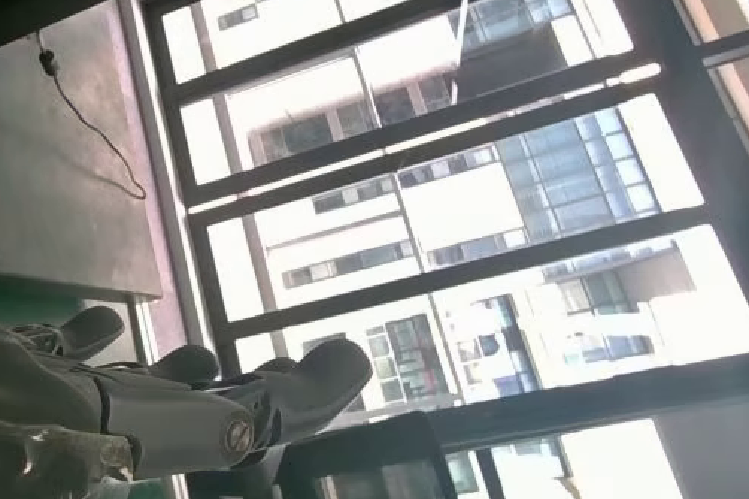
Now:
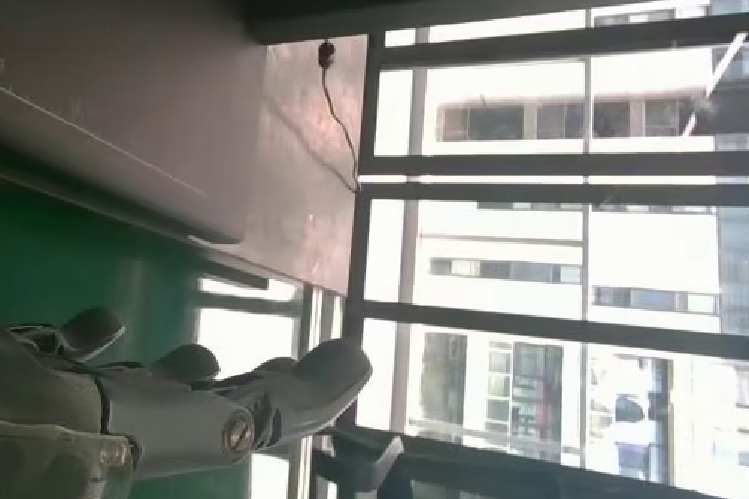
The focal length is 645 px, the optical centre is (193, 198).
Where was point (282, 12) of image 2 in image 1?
out of view
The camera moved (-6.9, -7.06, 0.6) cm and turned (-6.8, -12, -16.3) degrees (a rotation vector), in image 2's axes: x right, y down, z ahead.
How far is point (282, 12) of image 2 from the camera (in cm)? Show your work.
Match in image 1: out of view, so can't triangulate
Estimated depth ~ 41.1 cm
